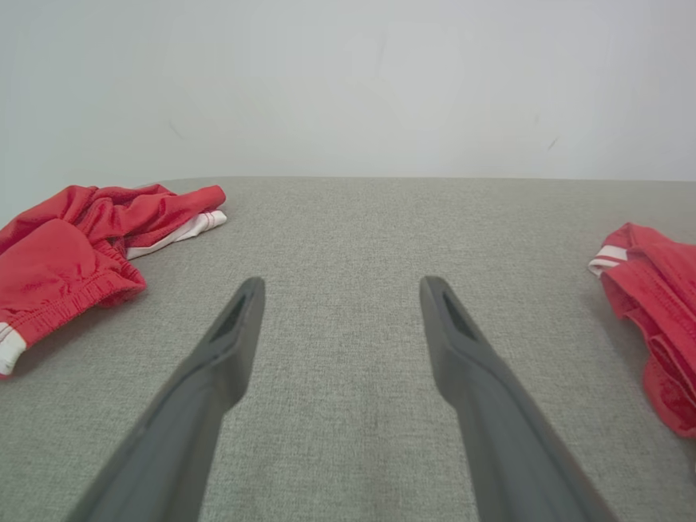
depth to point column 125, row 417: 18.9 cm
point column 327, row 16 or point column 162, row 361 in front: Point column 162, row 361
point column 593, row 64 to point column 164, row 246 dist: 61.1 cm
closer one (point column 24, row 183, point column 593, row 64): Point column 593, row 64
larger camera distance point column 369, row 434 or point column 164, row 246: Point column 164, row 246
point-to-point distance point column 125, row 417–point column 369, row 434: 12.6 cm
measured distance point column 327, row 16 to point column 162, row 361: 50.2 cm
